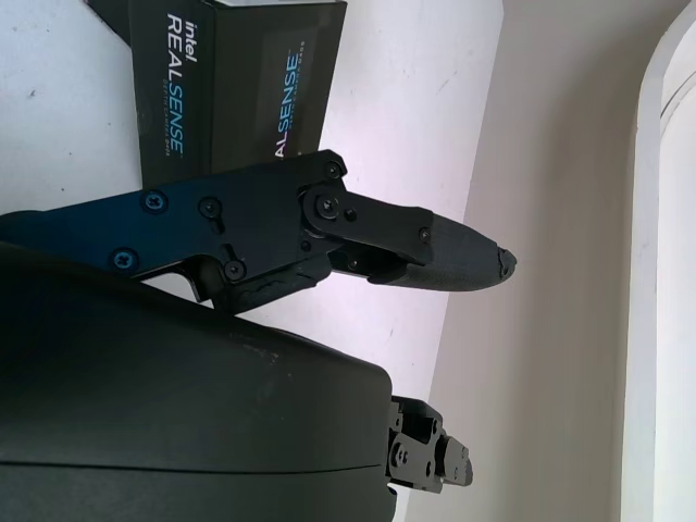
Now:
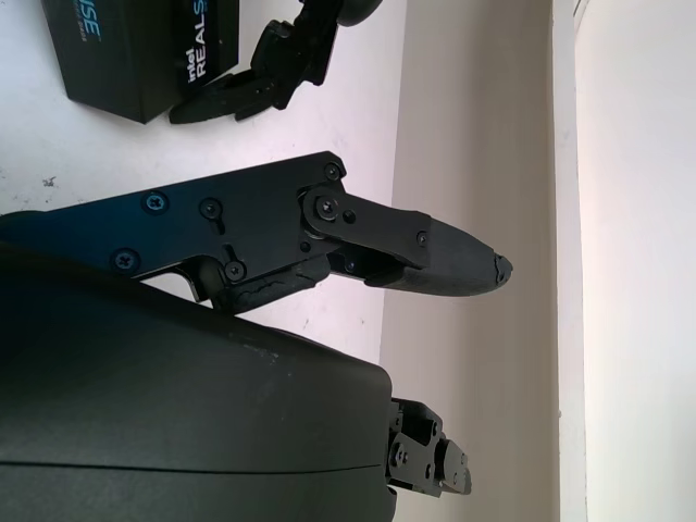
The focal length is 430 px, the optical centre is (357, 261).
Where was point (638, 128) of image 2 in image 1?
out of view
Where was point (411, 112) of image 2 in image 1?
[486, 195]
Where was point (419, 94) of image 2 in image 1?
[496, 177]
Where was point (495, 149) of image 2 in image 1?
[575, 240]
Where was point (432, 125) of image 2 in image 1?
[507, 210]
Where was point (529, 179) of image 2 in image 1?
[611, 277]
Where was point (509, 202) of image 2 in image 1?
[588, 299]
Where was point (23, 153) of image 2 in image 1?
hidden
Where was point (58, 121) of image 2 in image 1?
hidden
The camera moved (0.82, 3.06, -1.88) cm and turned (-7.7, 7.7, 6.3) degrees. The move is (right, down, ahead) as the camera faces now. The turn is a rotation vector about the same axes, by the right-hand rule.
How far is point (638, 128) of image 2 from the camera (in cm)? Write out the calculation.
Match in image 1: out of view, so can't triangulate
Estimated depth ≈ 67.2 cm
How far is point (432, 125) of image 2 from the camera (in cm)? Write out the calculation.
Match in image 1: (507, 210)
Lens distortion: small
Without the rotation = (507, 210) rotated by (7.7, -7.7, -6.3) degrees = (438, 140)
Shift in y = 140 − 125 = 15 px
Pixels from centre = 140 − 261 = -121 px
Depth = (focal length × move down − pixels from centre × move ahead) ÷ shift = (430 × 3.06 − (-121) × (-1.88)) ÷ 15 = (1315.8 − 227.48) ÷ 15 = 1088.32 ÷ 15 = 72.6 cm
